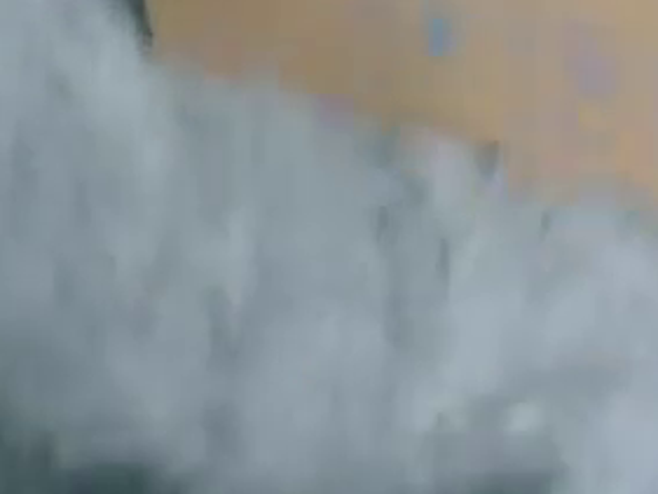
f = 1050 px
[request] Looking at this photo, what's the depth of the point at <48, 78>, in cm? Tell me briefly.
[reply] Along the camera's viewing axis, the point at <48, 78> is 17.2 centimetres out.
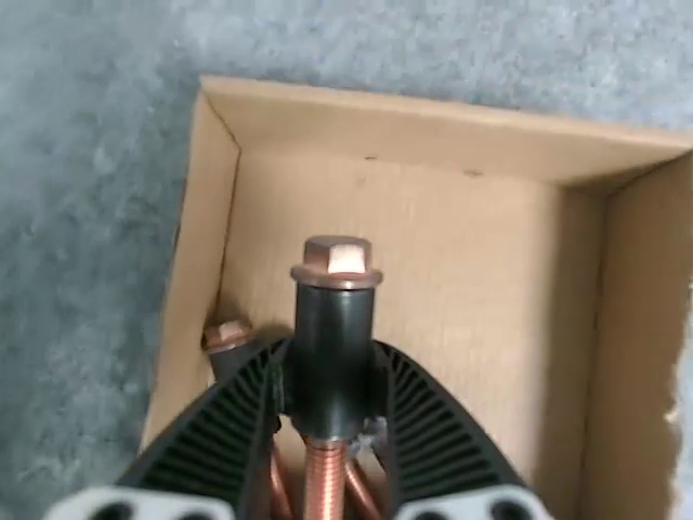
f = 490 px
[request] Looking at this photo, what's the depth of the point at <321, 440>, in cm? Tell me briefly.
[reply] Along the camera's viewing axis, the point at <321, 440> is 11.6 centimetres out.
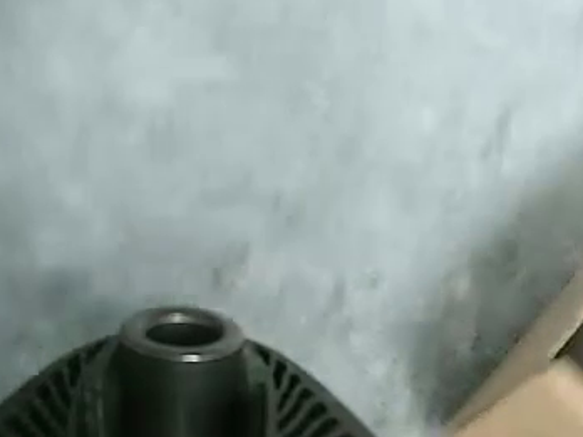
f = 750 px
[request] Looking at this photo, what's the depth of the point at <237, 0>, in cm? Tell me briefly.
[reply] Along the camera's viewing axis, the point at <237, 0> is 28.0 centimetres out.
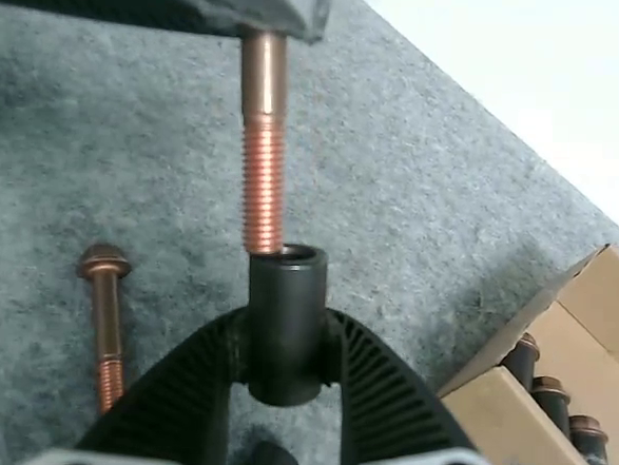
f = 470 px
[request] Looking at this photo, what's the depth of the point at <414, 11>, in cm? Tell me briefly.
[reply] Along the camera's viewing axis, the point at <414, 11> is 41.5 centimetres out.
